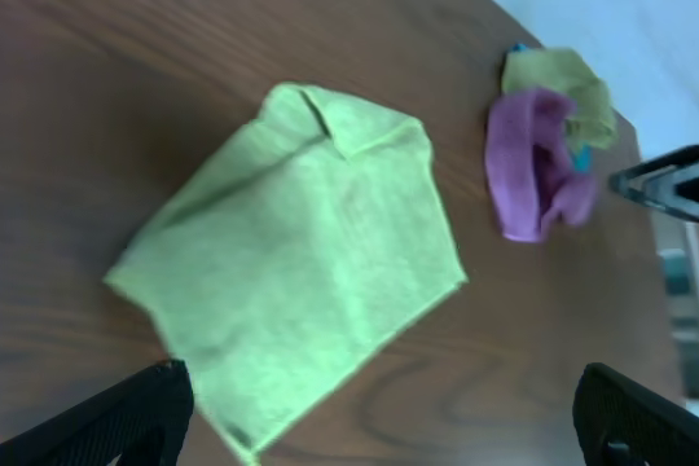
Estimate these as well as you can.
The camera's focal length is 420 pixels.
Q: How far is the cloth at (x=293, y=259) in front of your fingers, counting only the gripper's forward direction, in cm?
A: 20.4 centimetres
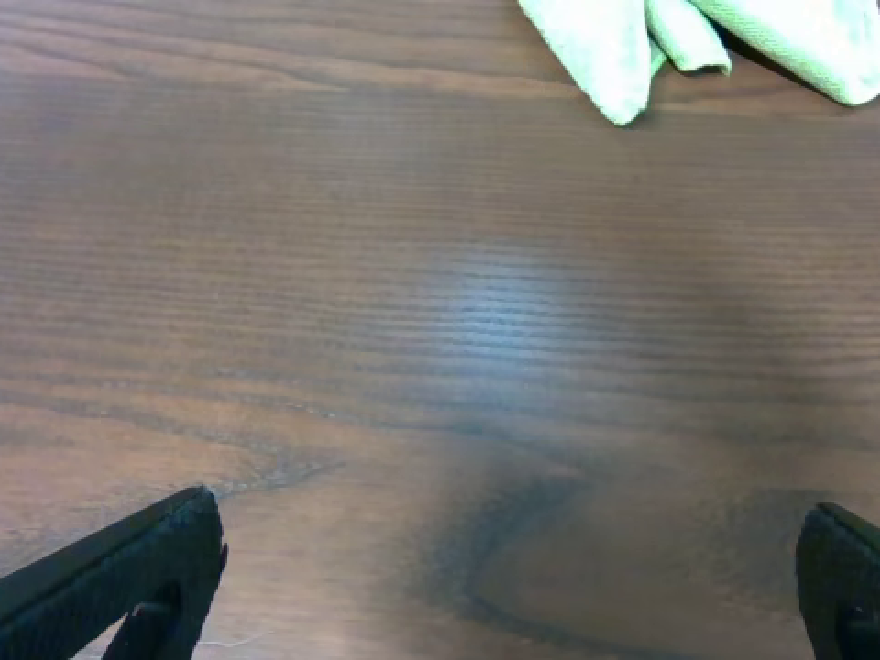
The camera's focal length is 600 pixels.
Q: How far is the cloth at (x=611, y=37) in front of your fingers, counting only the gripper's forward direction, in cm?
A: 24.2 centimetres
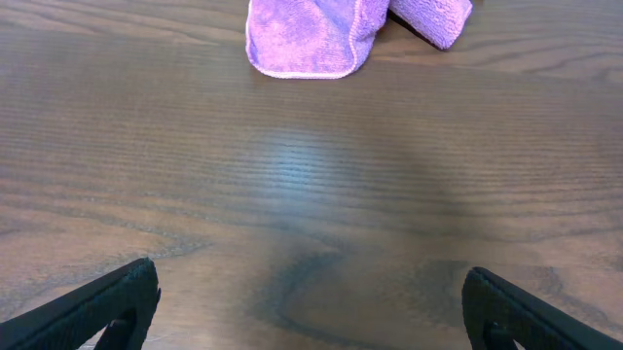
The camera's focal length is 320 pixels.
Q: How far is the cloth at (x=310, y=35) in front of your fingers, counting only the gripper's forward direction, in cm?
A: 22.4 centimetres
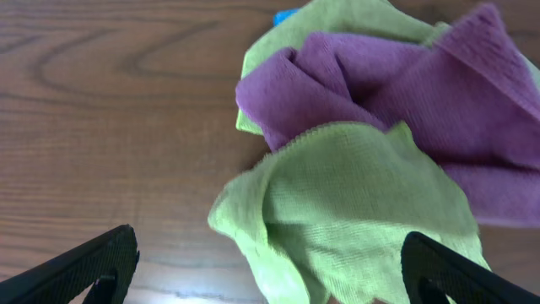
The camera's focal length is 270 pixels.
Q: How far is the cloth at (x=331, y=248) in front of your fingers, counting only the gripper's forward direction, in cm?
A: 7.3 centimetres
